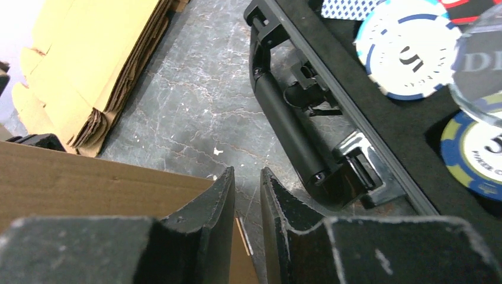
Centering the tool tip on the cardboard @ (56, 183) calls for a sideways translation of 7.8 cm to the left.
